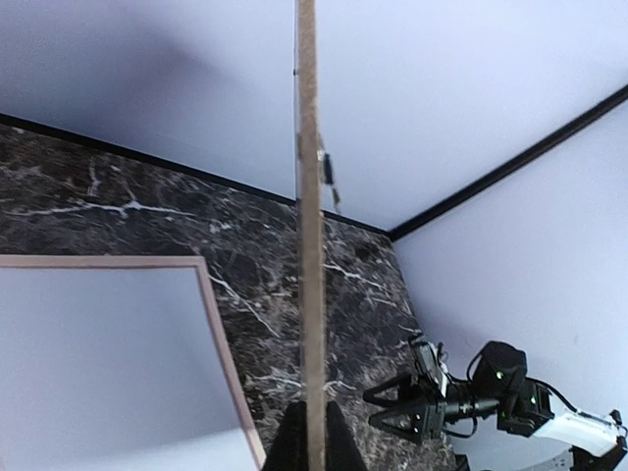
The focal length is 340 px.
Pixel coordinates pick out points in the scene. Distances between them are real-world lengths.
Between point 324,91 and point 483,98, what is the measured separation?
1.129 ft

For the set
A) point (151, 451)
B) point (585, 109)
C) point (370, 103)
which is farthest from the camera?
point (585, 109)

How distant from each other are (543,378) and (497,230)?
432mm

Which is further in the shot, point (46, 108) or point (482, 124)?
point (482, 124)

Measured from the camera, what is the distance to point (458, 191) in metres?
0.922

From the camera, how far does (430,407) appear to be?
376mm

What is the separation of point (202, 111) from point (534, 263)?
0.856 meters

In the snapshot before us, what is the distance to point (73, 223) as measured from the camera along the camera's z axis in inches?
14.26

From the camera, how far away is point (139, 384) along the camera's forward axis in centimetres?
33.7

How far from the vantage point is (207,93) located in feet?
1.477

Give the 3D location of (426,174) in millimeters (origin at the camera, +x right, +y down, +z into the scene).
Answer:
(304, -157, 803)

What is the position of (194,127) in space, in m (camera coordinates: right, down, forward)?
(-0.177, -0.175, 0.500)

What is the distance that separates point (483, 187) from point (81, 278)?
3.180 feet

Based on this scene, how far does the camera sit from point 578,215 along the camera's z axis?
68.0 centimetres

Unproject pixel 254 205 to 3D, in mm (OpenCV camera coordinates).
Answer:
(-97, -59, 634)

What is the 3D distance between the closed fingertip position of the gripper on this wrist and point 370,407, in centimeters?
58.7

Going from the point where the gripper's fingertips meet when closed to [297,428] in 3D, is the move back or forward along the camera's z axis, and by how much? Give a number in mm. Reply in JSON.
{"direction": "back", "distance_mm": 19}

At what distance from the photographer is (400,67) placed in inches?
19.00

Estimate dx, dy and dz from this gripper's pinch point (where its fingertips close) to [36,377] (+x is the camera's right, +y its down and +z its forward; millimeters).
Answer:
(-284, 93, 160)

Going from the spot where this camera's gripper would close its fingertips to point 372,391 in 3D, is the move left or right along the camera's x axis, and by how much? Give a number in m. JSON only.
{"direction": "right", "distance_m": 0.100}

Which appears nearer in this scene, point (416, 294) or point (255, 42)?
point (255, 42)

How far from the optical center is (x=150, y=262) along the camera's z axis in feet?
1.385

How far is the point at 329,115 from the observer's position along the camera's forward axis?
0.554 meters

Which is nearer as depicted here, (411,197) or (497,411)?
(497,411)

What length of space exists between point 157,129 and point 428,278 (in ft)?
2.738

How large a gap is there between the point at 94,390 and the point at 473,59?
29.04 inches

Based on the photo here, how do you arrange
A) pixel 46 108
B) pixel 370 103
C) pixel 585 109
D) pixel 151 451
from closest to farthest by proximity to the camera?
pixel 151 451 → pixel 46 108 → pixel 370 103 → pixel 585 109
